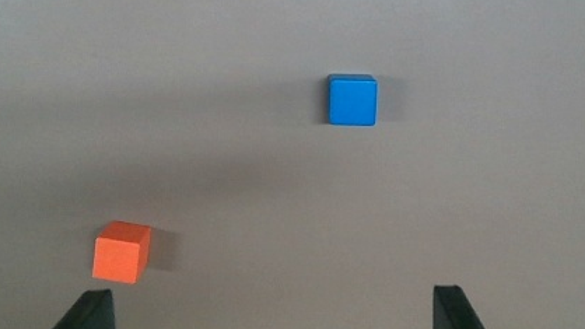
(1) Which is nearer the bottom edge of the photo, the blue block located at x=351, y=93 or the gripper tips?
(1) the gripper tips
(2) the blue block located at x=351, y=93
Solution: 1
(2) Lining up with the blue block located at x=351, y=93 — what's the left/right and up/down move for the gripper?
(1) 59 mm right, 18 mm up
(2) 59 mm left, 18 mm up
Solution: 1
